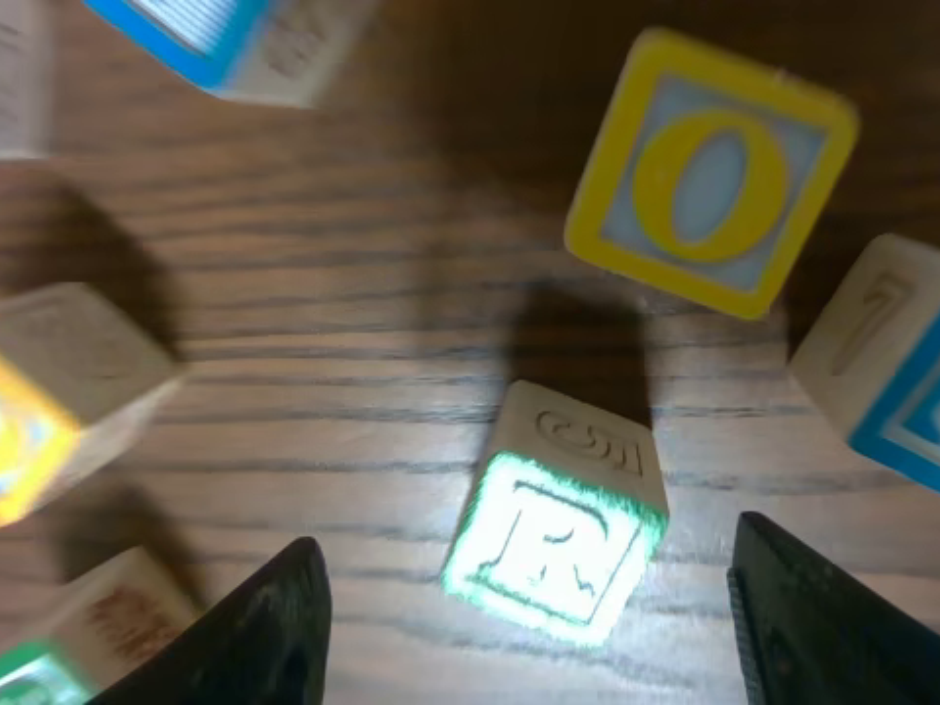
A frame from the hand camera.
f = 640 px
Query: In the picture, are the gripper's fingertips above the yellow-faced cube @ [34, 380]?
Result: no
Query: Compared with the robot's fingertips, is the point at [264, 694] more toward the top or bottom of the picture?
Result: bottom
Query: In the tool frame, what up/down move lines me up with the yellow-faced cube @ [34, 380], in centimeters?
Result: 2.2 centimeters up
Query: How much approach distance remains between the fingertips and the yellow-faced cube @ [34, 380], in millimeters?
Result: roughly 22 millimeters
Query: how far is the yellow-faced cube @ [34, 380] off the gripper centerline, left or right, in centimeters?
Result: 8.1 centimeters to the left
